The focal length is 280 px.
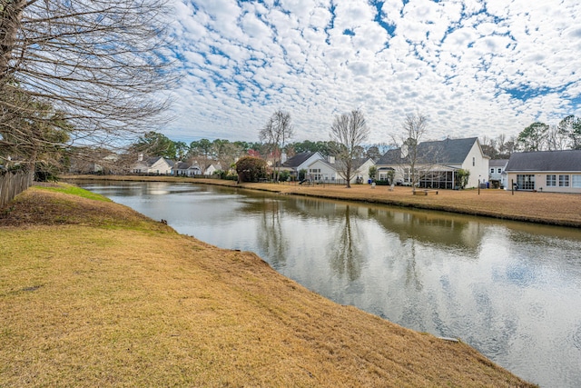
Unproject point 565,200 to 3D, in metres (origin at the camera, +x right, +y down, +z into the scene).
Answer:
(17.29, 0.40, 17.75)

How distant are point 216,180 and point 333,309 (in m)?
51.0

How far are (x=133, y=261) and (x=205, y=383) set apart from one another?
380 cm

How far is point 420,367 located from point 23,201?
13.2 m

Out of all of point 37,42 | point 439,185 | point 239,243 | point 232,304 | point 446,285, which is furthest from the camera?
point 439,185

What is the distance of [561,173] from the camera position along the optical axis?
995 inches

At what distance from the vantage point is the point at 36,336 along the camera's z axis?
2.62m

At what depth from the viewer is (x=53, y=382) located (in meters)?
2.08

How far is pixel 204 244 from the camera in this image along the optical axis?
27.8 ft

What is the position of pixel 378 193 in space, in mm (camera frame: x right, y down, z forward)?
(8285, -86, 26656)

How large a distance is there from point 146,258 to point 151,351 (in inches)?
136

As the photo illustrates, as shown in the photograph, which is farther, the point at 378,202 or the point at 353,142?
the point at 353,142

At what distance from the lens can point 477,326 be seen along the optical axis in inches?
188

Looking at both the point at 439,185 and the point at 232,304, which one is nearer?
the point at 232,304

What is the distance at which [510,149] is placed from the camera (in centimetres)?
6619

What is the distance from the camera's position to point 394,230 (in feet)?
41.6

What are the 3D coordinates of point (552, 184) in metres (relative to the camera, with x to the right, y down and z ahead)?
(24.09, -0.83, 25.92)

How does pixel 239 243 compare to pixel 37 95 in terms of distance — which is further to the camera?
pixel 239 243

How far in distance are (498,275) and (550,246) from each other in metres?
4.78

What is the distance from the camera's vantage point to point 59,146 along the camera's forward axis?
6383 millimetres

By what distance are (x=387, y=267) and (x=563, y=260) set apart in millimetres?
5647

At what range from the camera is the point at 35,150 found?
6.39 meters

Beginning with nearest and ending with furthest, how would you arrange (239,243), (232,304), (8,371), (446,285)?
1. (8,371)
2. (232,304)
3. (446,285)
4. (239,243)
